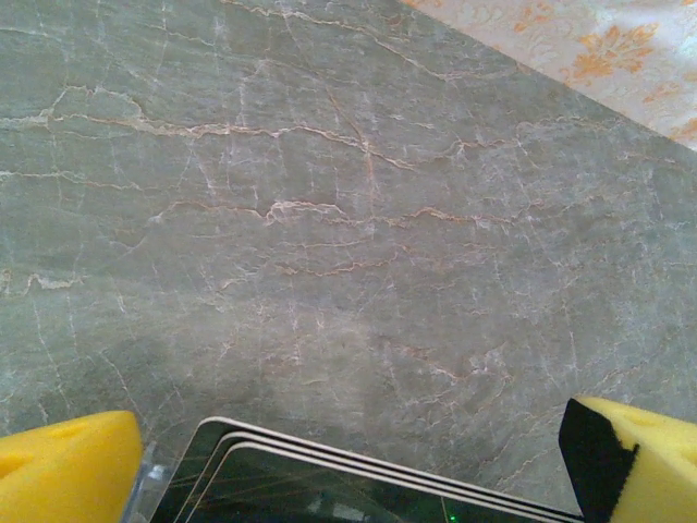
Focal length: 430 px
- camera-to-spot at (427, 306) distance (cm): 22.5
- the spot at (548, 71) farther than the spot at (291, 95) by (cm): 10.2
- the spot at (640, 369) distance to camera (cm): 29.6
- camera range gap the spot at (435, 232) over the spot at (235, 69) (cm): 3.4
